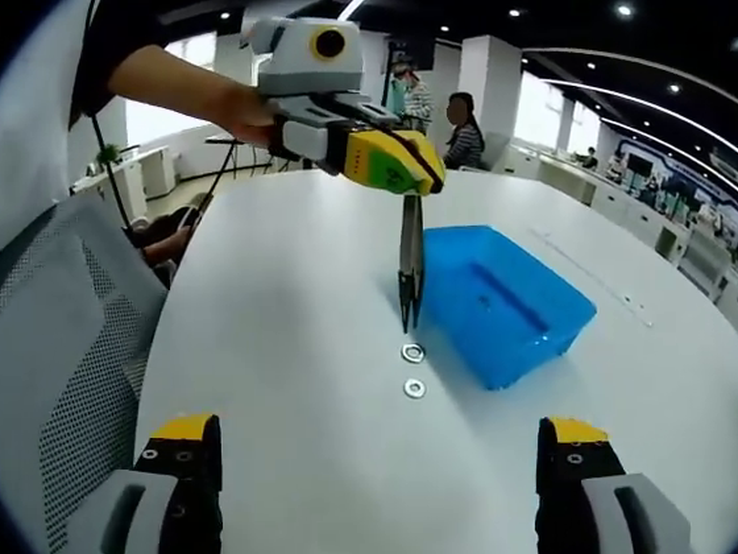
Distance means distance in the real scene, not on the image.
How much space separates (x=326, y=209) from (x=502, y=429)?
1.342ft

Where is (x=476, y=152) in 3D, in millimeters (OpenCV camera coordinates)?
(806, -970, 1872)

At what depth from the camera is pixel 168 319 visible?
8.54 inches

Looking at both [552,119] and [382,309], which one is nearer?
[382,309]

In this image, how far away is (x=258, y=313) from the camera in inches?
9.28

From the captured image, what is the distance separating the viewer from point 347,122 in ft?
0.47

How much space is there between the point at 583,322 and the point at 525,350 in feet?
0.25

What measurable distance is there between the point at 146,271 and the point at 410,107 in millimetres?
1983

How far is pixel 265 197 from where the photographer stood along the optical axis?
51.0cm

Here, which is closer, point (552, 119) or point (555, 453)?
point (555, 453)

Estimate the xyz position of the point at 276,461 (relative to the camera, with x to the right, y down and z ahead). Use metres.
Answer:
(-0.056, 0.105, 0.129)

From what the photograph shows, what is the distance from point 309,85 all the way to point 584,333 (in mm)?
346

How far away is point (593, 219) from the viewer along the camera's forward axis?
2.085 feet

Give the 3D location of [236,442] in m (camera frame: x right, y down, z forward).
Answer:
(-0.083, 0.099, 0.135)

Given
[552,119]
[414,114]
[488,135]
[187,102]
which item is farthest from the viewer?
[552,119]

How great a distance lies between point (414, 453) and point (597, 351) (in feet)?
0.73

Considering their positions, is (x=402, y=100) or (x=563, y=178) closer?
(x=402, y=100)

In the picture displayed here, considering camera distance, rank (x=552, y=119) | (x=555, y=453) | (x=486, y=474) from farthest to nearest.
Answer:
(x=552, y=119) > (x=486, y=474) > (x=555, y=453)

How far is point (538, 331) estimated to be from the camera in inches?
9.05

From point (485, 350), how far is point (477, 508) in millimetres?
109

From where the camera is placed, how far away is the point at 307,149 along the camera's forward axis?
0.492ft

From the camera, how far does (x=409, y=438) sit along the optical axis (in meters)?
0.15

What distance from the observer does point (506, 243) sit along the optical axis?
10.98 inches
